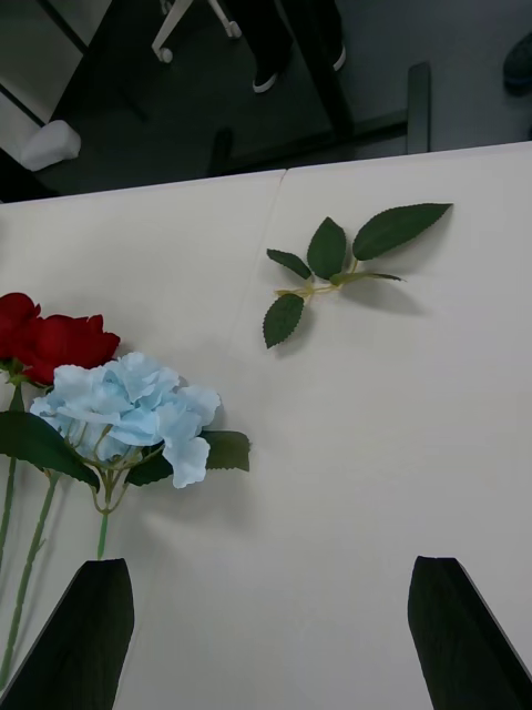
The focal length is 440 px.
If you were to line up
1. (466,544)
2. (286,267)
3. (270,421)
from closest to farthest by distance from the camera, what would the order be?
(466,544) → (270,421) → (286,267)

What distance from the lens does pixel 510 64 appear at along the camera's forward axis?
1093 mm

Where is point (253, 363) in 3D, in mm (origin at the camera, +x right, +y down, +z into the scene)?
(-6, 5, 341)

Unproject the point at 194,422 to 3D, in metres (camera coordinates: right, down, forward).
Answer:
(-0.045, 0.044, 0.295)

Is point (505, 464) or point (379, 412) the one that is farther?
point (379, 412)

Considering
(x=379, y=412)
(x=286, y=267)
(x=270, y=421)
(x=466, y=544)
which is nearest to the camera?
(x=466, y=544)

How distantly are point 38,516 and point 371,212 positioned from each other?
15.38 inches

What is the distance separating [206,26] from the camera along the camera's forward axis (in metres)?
1.969

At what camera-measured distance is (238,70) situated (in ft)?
5.685

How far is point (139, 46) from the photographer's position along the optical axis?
2.209 m

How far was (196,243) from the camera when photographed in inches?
16.53

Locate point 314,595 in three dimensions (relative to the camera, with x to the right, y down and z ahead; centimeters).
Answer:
(3.2, 14.4, 26.2)

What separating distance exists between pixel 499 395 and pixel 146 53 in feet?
8.307

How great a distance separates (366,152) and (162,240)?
1.053 meters

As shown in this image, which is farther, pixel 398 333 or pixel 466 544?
pixel 398 333

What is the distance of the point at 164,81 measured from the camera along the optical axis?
1972 mm

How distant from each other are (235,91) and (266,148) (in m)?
0.402

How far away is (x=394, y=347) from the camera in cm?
29.2

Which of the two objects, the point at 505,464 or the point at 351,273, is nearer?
the point at 505,464

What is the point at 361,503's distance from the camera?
0.877 ft

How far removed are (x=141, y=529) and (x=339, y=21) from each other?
1686mm

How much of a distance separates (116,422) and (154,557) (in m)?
0.116

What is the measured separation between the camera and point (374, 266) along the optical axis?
319 mm
